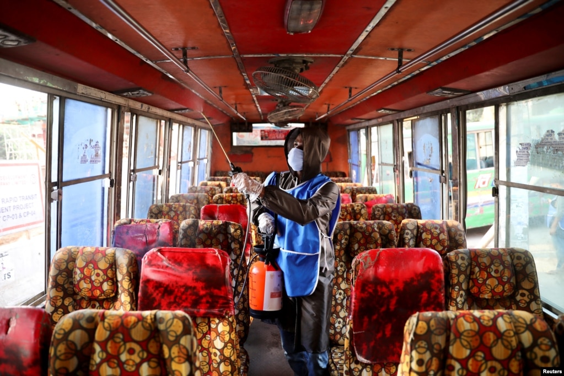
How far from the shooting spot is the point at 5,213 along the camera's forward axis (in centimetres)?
301

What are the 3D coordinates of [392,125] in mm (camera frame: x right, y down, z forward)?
(2037, -1146, 8133)

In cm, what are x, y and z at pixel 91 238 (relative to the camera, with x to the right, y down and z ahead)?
(-206, 55, 476)

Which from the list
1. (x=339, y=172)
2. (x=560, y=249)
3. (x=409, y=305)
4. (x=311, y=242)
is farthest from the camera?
(x=339, y=172)

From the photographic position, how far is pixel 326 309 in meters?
2.54

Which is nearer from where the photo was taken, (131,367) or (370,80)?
(131,367)

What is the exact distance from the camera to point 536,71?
10.6 ft

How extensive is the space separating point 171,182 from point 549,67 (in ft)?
22.0

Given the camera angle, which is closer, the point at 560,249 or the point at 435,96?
the point at 560,249

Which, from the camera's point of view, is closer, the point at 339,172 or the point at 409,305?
the point at 409,305

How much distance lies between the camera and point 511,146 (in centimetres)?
409

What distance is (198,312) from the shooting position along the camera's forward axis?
211cm

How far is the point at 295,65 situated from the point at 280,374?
8.26 feet

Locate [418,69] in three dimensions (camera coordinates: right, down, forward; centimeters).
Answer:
(131, -114, 422)

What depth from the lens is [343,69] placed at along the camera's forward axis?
4363 millimetres

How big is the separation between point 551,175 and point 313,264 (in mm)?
2195

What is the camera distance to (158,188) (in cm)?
728

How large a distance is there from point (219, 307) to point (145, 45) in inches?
86.5

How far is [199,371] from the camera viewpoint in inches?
51.4

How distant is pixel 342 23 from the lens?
2771mm

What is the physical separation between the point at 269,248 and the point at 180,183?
663 cm

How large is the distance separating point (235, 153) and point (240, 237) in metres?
9.76

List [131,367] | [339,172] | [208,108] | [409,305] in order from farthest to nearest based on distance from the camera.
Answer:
1. [339,172]
2. [208,108]
3. [409,305]
4. [131,367]
